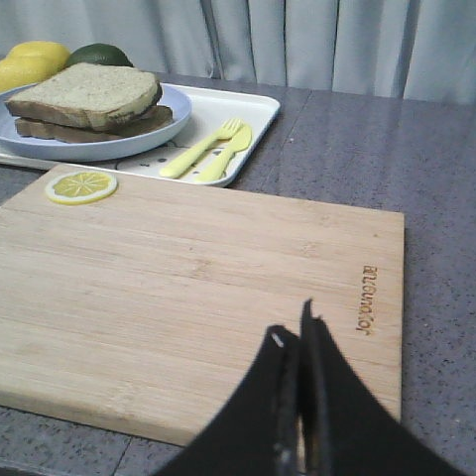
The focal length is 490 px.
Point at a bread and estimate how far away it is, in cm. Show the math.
Location: (87, 96)
Edges: (20, 91), (156, 102)
Size in pixels = √((156 − 20)² + (102 − 91)²) = 136 px
Real size ≈ 14.9 cm
Distance = focal length × real size ÷ size in pixels = 490 × 14.9 ÷ 136 = 53.7 cm
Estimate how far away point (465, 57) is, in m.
0.693
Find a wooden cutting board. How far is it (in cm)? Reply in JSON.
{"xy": [127, 306], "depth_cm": 31.5}
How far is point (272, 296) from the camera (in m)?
0.329
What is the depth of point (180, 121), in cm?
53.7
